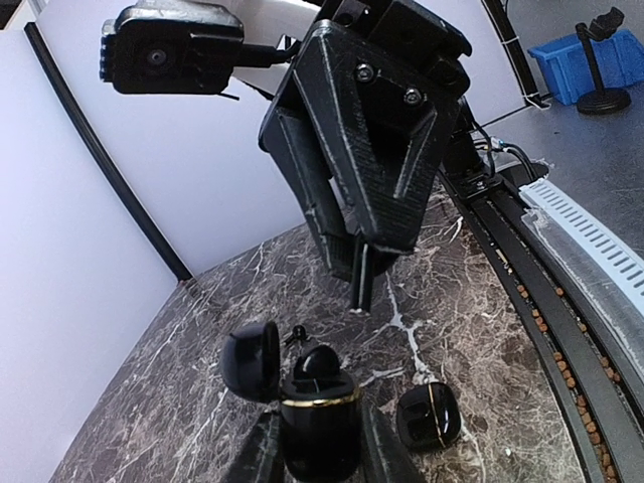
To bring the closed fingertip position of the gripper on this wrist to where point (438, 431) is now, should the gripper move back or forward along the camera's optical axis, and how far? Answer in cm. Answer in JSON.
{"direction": "forward", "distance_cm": 9.7}

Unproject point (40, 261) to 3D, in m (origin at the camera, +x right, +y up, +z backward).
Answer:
(-0.575, -0.037, -0.568)

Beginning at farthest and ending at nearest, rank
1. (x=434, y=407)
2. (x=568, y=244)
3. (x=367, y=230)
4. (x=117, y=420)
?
(x=117, y=420) → (x=568, y=244) → (x=434, y=407) → (x=367, y=230)

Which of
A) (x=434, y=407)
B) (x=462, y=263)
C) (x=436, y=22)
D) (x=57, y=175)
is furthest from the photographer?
(x=57, y=175)

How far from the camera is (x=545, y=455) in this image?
0.488 ft

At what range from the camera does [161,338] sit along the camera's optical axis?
633mm

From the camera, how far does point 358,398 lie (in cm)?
8.1

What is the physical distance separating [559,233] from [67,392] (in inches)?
32.17

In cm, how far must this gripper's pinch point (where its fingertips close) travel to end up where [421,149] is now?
9.6

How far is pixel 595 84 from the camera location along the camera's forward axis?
428mm

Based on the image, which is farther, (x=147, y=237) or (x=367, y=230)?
(x=147, y=237)

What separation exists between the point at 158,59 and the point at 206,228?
2.704ft

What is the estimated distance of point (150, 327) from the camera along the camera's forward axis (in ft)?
2.382

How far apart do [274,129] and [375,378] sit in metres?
0.236

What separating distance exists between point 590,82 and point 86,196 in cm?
116.3

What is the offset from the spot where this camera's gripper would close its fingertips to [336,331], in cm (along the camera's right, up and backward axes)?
(2.3, -4.5, -28.5)

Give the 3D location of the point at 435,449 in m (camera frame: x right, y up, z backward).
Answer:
(0.028, -0.047, -0.066)

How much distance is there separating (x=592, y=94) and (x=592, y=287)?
499mm

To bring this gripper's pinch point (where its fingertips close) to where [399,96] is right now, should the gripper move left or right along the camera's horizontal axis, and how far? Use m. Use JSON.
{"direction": "right", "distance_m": 0.030}

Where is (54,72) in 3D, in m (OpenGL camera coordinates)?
(-0.733, 0.481, -0.700)

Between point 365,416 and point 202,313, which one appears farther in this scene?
point 202,313

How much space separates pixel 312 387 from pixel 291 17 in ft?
0.459

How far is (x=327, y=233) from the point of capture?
0.359 ft

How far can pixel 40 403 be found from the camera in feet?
1.464

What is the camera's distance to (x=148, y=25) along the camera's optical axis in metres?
0.093

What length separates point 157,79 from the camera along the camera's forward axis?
11.1cm

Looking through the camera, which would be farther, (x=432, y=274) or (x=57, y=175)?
(x=57, y=175)
